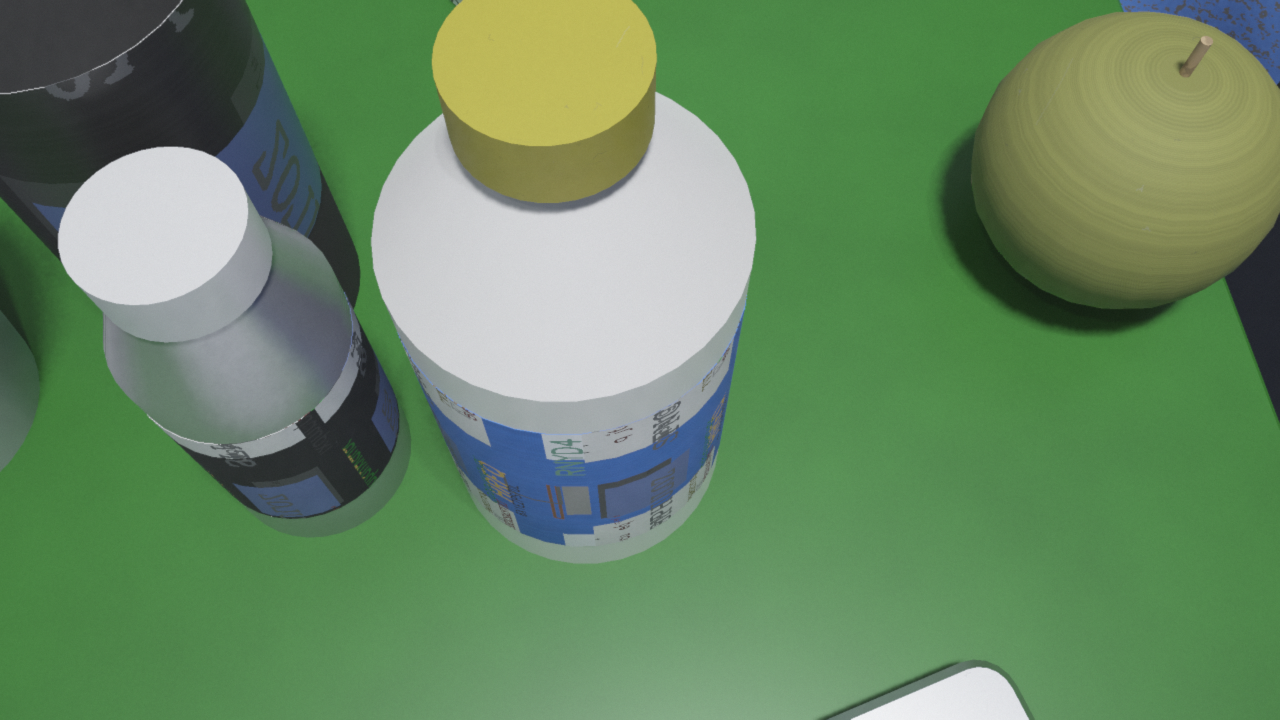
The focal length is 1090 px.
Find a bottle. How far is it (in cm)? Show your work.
Location: (236, 341)
Endpoints: (156, 422), (323, 255)
Size in pixels = √((323 - 156)² + (422 - 255)²) = 236 px
True size ≈ 4.2 cm
Depth = focal length × true size / size in pixels = 1090 × 4.2 / 236 = 19.4 cm
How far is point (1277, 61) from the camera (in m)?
1.26
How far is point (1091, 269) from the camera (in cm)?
24.9
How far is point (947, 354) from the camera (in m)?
0.28
